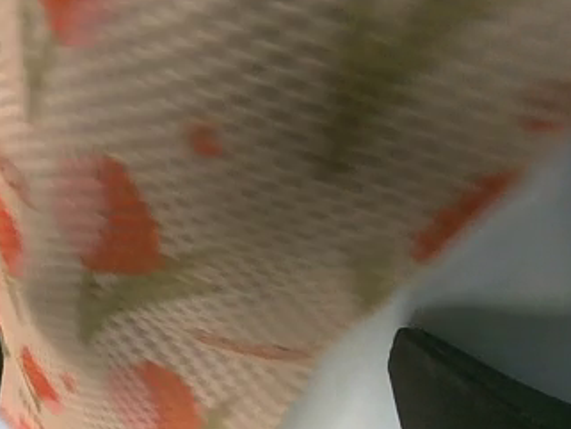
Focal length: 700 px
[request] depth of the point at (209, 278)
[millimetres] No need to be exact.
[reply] 120
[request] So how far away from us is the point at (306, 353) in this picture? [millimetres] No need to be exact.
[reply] 126
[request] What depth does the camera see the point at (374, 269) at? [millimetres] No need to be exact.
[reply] 114
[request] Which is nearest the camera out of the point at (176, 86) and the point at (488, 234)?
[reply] point at (176, 86)
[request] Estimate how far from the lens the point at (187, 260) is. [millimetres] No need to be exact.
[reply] 119
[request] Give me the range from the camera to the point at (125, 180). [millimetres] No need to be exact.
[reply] 116
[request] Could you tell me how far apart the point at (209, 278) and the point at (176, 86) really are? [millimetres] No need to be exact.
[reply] 35
